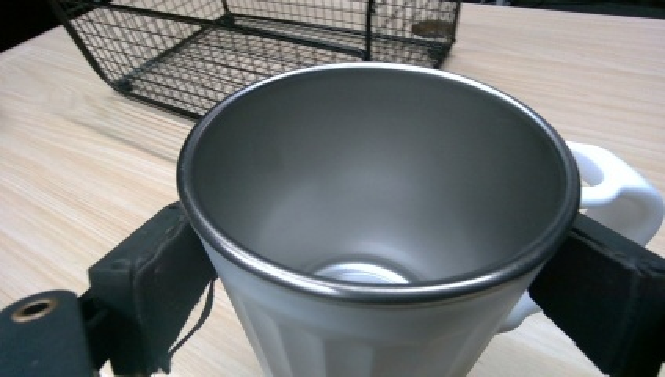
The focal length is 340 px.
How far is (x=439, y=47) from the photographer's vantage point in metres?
0.355

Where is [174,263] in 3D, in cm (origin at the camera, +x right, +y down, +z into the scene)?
(-3.2, 1.5, 7.0)

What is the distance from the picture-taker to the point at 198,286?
8.0 cm

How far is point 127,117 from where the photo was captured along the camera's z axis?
341 millimetres

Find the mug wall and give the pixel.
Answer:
(314, 336)

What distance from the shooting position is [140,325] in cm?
6.1

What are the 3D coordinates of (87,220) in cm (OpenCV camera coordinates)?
(-18.4, 2.4, 25.4)

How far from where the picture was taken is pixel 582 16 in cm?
38.3

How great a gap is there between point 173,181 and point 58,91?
248 millimetres

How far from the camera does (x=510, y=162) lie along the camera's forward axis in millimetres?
84

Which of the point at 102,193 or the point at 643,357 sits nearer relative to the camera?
the point at 643,357

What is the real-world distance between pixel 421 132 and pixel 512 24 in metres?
0.383

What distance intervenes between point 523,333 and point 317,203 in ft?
0.449

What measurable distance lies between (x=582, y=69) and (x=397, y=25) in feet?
0.663

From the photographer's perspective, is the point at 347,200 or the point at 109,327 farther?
the point at 347,200

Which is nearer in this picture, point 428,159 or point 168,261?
point 168,261

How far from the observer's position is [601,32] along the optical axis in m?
0.358

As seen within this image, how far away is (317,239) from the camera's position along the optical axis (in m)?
0.123
